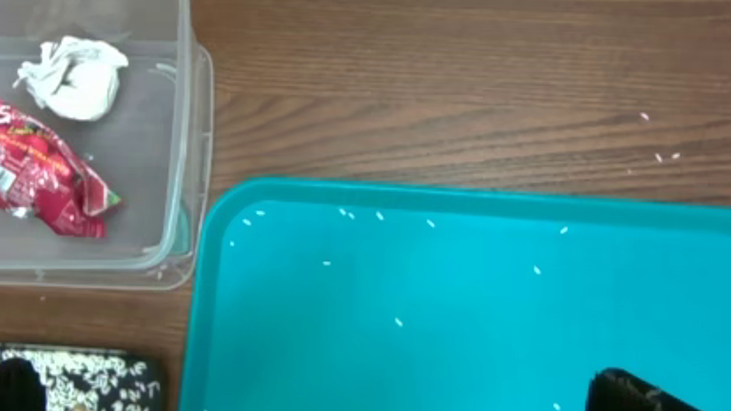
depth diff the white tissue seen at (78, 74) - the tub seen at (183, 83) ... 6.8 centimeters
estimated depth of the red wrapper seen at (34, 167) ... 38.9 centimeters
distance from the white tissue seen at (78, 74) to the tub seen at (183, 83) ... 12.4 centimeters
point (0, 108) camera distance ... 38.2 centimeters
point (396, 294) camera range ... 40.7 centimeters
point (0, 108) ↔ the red wrapper seen at (34, 167) distance ... 4.8 centimeters
point (36, 204) distance from viewpoint ... 38.7 centimeters
point (267, 301) z-depth ... 40.1 centimeters
